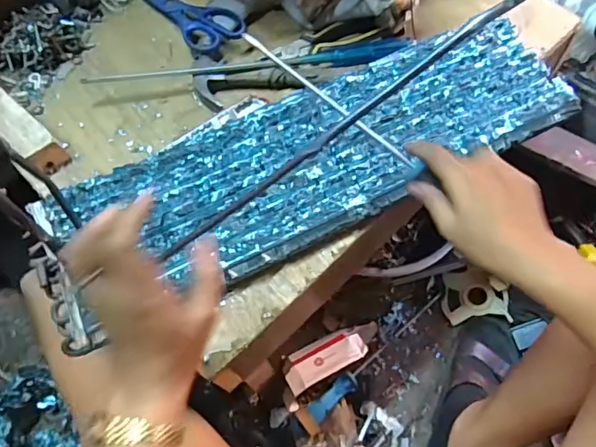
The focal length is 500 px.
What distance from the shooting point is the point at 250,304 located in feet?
1.629

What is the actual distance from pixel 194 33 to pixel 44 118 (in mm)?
205

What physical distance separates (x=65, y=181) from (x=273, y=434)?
1.450ft

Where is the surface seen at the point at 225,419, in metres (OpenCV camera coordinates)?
(-0.103, 0.280, 0.727)

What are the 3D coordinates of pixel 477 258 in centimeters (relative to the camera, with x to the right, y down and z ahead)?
(14.2, 2.7, 39.1)

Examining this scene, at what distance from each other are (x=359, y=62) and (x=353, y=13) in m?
0.060

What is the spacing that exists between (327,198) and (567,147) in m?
0.408

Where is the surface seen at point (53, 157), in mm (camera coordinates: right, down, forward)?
(-266, -72, 563)

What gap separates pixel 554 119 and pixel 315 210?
0.287 m

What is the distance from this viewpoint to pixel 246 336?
48.2cm

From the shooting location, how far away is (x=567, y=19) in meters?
0.635

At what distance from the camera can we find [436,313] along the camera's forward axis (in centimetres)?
80.6

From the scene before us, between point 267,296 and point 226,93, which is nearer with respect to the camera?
point 267,296

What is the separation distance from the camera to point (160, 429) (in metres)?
0.343

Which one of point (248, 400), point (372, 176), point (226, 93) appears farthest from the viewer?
point (248, 400)

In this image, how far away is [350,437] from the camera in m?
0.727

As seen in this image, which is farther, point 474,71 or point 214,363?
point 474,71

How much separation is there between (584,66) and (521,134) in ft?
1.123

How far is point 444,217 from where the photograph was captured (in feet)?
1.342

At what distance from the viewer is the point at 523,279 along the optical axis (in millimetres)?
369

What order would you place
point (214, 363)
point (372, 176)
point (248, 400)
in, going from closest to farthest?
point (214, 363) < point (372, 176) < point (248, 400)

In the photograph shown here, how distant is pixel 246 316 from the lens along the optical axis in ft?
1.611

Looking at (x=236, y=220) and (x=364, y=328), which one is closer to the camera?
(x=236, y=220)
